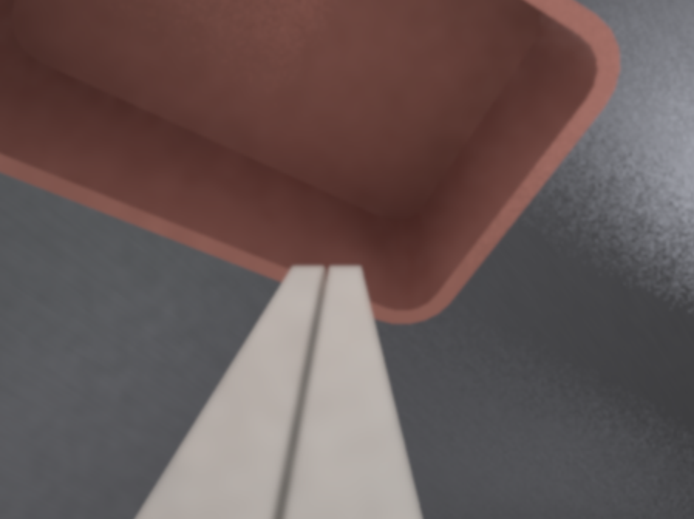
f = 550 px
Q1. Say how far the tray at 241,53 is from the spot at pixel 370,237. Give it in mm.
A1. Around 67mm

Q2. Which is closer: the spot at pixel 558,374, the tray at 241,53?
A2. The tray at 241,53

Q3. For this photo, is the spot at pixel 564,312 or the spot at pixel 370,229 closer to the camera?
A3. The spot at pixel 370,229

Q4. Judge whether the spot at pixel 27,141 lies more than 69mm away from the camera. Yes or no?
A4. Yes

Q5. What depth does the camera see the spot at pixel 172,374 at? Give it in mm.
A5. Around 242mm

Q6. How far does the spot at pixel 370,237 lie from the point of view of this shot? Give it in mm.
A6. Around 175mm

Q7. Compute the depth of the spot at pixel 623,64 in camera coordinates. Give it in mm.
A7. Around 155mm

